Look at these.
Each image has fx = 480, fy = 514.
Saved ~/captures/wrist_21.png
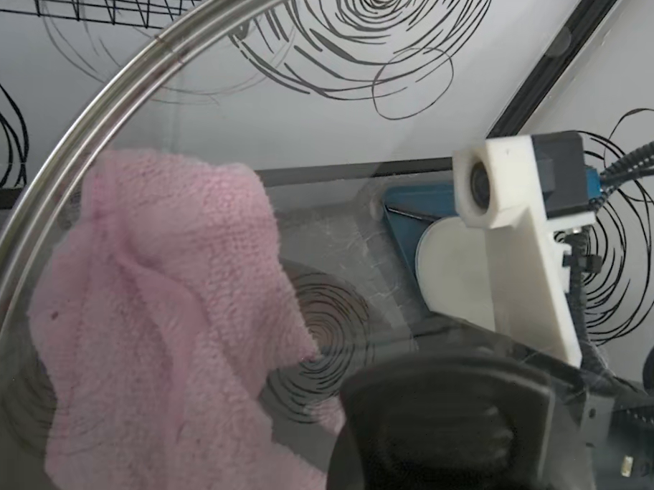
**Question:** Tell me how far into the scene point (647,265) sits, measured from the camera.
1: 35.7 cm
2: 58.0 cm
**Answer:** 2: 58.0 cm

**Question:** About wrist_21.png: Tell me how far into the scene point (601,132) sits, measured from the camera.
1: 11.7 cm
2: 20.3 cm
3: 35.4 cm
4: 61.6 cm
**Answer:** 4: 61.6 cm

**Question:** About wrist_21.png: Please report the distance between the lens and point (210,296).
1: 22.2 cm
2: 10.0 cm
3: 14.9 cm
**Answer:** 3: 14.9 cm

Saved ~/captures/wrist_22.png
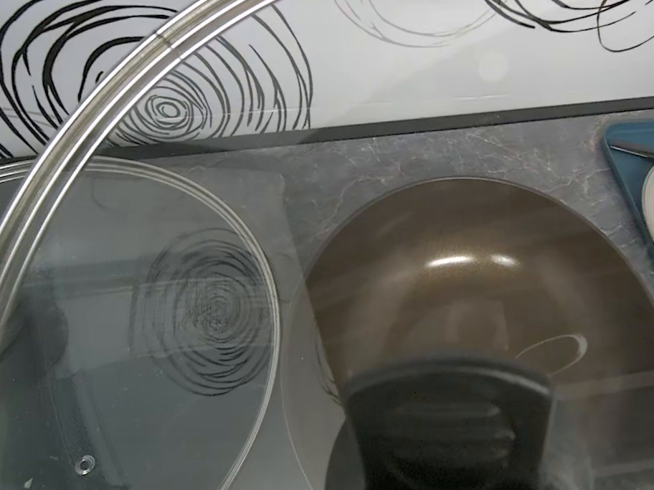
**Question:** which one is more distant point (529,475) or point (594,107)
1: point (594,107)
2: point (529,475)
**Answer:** 1: point (594,107)

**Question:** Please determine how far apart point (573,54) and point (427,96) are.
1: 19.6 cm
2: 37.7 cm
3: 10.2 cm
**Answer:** 1: 19.6 cm

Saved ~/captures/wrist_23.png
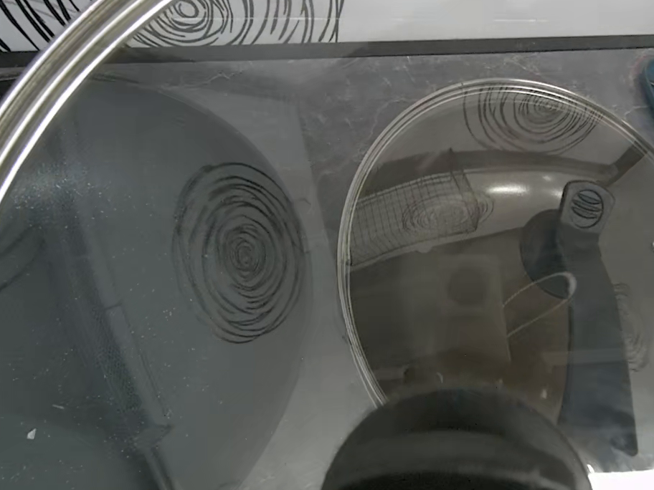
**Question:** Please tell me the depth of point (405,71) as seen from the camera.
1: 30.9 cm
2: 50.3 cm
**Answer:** 2: 50.3 cm

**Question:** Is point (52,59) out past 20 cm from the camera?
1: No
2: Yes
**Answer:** 1: No

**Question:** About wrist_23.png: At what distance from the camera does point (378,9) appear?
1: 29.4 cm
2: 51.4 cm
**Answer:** 2: 51.4 cm

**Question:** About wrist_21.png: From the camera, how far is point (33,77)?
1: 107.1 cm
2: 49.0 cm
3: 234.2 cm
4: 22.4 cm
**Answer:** 2: 49.0 cm

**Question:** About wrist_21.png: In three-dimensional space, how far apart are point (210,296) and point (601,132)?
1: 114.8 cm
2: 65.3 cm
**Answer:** 2: 65.3 cm

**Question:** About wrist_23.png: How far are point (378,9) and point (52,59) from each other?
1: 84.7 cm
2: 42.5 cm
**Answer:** 2: 42.5 cm

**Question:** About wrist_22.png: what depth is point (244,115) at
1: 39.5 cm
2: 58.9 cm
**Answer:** 2: 58.9 cm

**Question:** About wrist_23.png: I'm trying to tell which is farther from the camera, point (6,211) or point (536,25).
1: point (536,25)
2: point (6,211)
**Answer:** 1: point (536,25)

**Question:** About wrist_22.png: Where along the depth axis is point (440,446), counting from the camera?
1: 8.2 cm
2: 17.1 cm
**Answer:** 1: 8.2 cm

